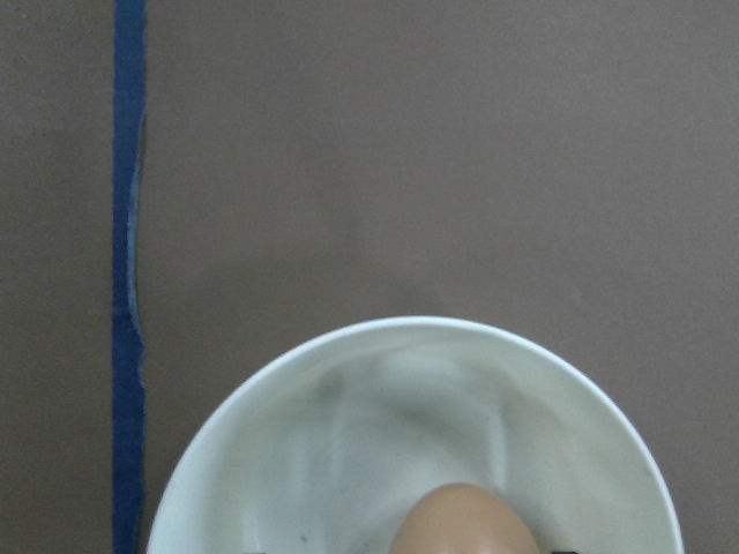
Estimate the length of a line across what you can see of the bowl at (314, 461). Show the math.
True size ≈ 10.9 cm
Edge pixels: (196, 435), (637, 435)
Size in the image = 637 − 196 = 441 px
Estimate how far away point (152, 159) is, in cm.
16.6
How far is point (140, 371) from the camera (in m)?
0.16
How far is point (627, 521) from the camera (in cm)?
14.0
